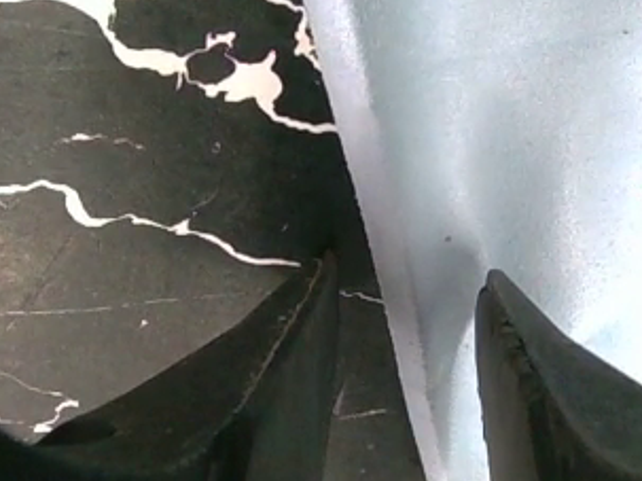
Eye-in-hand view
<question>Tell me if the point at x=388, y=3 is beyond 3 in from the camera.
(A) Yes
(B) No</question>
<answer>A</answer>
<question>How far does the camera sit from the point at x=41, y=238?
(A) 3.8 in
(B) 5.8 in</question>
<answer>B</answer>
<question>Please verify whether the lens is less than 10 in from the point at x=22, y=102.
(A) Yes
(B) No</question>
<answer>A</answer>
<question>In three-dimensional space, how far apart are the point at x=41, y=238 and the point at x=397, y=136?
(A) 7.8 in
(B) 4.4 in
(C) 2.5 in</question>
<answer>C</answer>
